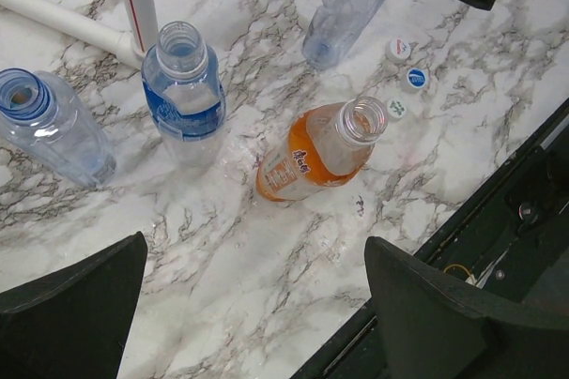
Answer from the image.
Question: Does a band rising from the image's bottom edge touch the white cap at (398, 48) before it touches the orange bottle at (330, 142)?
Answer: No.

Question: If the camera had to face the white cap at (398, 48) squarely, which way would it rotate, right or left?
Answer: Right.

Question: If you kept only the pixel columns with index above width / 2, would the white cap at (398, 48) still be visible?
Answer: Yes.

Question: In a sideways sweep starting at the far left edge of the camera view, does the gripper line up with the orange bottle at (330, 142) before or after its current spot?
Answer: After.

